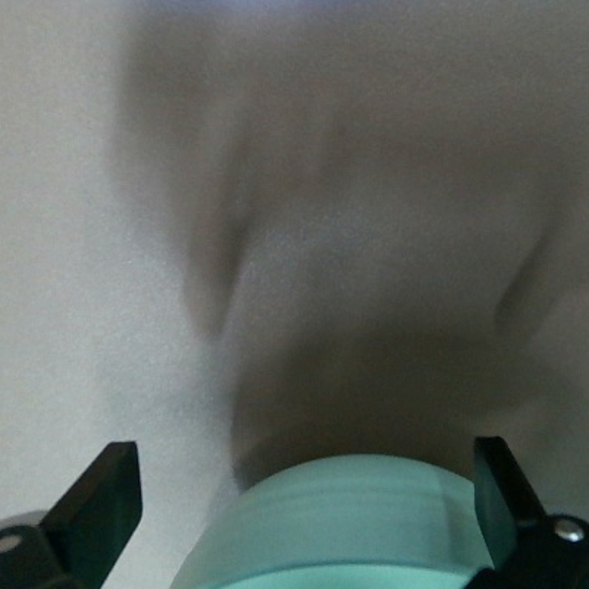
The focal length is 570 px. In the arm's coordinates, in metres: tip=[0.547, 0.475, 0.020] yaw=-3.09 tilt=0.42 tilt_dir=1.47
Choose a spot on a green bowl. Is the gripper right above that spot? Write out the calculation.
Green bowl: pixel (344, 523)
Where the gripper would land: (309, 445)
Gap right in the picture ≈ 0.011 m
Gap up in the picture ≈ -0.003 m
Picture right, in the arm's axes = (cos(yaw), sin(yaw)) = (cos(-3.09), sin(-3.09)) = (-0.999, -0.052)
Picture up, in the arm's axes = (-sin(yaw), cos(yaw)) = (0.052, -0.999)
Move = gap right * picture right + gap up * picture up = 0.011 * (-0.999, -0.052) + (-0.003) * (0.052, -0.999) = (-0.011, 0.002) m
New position = tip + move = (0.547, 0.475) + (-0.011, 0.002) = (0.536, 0.477) m
Length of the move = sqrt((-0.011)^2 + 0.002^2) = 0.011 m
Lined up (within 0.02 m)? 0.011 < 0.02, so yes
